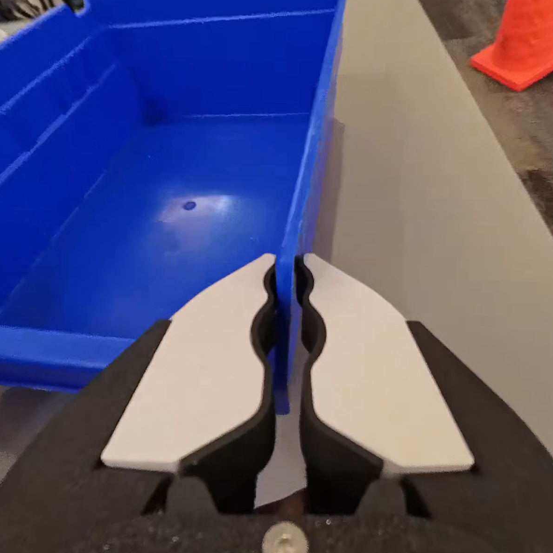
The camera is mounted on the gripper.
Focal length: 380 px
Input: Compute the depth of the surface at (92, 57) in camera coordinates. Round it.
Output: Along the camera's viewing axis, the surface at (92, 57) is 31 centimeters out.
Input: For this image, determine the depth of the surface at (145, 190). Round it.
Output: The estimated depth of the surface at (145, 190) from the camera is 30 centimeters.
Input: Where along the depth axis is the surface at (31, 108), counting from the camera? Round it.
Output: From the viewpoint of this photo, the surface at (31, 108) is 26 centimeters away.
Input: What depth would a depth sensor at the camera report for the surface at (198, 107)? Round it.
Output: Seen from the camera, the surface at (198, 107) lies at a depth of 36 centimeters.
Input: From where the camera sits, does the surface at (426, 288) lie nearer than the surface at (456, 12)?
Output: Yep.
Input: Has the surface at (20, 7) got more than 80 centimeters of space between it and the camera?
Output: Yep.
